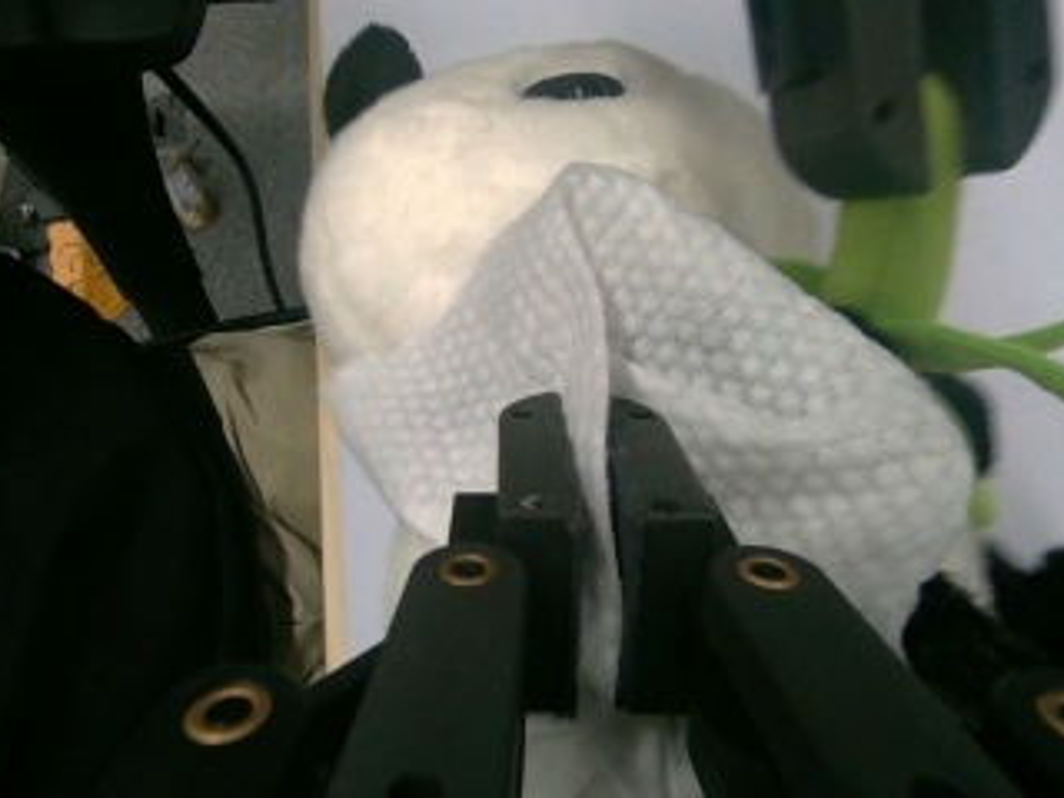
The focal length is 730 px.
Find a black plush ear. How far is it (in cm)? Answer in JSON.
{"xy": [377, 68], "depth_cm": 35.5}
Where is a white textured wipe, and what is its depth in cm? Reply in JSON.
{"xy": [616, 304], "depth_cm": 12.2}
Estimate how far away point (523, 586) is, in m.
0.067
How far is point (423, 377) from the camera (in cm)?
14.1
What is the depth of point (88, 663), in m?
0.289
